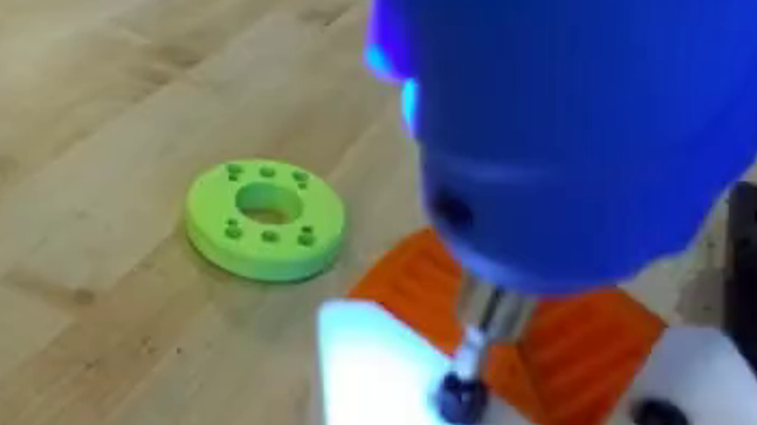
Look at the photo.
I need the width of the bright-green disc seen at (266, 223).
88 mm
